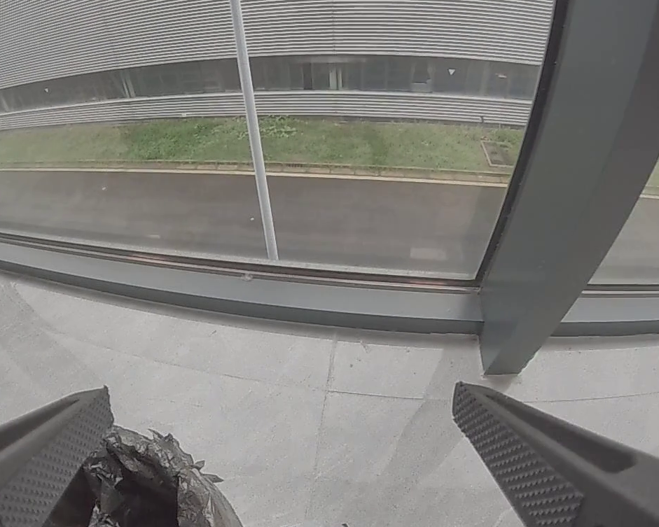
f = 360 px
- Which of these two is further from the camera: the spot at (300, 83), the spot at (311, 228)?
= spot at (311, 228)
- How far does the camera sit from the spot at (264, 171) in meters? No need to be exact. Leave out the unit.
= 0.55
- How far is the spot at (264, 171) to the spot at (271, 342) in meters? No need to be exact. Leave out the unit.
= 0.31
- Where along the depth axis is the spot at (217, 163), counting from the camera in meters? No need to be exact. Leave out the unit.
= 0.55
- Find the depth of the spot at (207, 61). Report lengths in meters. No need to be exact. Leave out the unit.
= 0.42
